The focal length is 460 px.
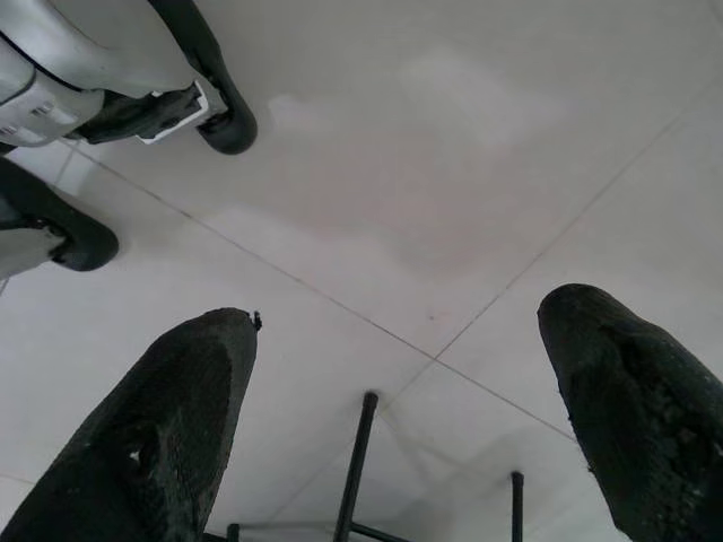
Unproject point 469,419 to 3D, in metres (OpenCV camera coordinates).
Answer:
(0.200, 0.285, 0.837)

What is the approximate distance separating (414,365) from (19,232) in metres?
0.561

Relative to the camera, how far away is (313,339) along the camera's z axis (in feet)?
2.276

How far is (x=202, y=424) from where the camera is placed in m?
0.074

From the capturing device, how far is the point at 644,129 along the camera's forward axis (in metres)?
0.622

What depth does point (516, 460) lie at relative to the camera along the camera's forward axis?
3.016 feet

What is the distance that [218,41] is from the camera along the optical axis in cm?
50.1

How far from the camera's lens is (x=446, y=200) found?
0.619 meters

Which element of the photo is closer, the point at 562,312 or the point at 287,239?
the point at 562,312

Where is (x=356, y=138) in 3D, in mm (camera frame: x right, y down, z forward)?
(-6, -156, 567)

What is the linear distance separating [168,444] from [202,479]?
15mm

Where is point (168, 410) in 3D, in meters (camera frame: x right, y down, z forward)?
(-0.027, 0.021, 0.065)

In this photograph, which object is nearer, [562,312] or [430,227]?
[562,312]

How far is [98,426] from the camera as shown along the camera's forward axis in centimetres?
6.2

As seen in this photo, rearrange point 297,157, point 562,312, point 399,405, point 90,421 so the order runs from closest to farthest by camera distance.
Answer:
point 90,421
point 562,312
point 297,157
point 399,405

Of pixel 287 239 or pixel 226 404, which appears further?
pixel 287 239

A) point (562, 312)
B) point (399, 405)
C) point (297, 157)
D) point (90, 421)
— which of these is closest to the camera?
point (90, 421)

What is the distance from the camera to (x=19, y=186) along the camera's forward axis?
50.7 centimetres

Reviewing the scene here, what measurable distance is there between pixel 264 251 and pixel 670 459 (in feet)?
1.914

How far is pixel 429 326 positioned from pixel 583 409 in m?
0.642

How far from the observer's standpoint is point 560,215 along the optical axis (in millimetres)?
660

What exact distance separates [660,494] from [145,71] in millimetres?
286

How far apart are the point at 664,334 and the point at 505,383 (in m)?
0.786
